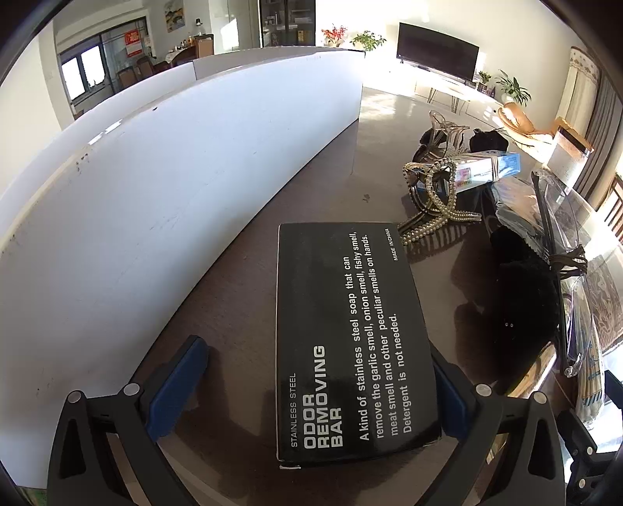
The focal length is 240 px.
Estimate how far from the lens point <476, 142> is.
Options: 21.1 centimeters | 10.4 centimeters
21.1 centimeters
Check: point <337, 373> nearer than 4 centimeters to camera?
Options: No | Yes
No
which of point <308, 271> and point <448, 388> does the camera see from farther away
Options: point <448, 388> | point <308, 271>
point <308, 271>
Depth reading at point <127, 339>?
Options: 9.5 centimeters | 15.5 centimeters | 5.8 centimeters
9.5 centimeters
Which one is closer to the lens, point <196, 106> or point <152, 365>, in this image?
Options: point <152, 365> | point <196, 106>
point <196, 106>
